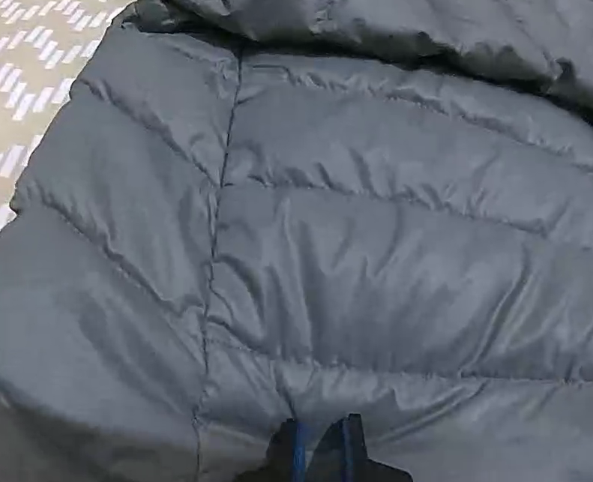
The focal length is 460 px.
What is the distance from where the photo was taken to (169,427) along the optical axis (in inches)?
3.84

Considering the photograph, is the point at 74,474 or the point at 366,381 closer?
the point at 74,474

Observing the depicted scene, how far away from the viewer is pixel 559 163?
7.42 inches

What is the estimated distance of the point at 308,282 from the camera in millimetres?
125

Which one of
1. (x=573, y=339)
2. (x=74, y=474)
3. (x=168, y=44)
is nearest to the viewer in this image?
(x=74, y=474)

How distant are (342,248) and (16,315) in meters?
0.090

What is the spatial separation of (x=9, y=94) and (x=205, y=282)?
0.145 meters

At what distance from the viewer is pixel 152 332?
107 mm

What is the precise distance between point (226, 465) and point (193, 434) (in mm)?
11

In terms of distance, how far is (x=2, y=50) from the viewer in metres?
0.190

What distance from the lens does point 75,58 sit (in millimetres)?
198

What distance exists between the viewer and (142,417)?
0.314ft

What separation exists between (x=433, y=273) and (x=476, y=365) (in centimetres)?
3.0

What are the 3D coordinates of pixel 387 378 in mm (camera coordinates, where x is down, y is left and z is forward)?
(37, -25, 120)

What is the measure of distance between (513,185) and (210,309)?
126 mm

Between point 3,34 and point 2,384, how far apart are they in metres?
0.207

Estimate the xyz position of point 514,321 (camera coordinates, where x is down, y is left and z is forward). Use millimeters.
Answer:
(23, -68, 132)

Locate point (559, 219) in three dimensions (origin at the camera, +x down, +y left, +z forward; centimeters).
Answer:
(-1.2, -10.7, 16.7)

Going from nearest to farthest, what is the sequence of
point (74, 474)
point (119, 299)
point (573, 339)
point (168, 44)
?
point (74, 474) < point (119, 299) < point (573, 339) < point (168, 44)

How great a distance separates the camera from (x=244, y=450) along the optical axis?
10.2cm

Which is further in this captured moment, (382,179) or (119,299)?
(382,179)

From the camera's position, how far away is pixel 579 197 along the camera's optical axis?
7.02 inches

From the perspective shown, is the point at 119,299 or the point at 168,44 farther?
the point at 168,44
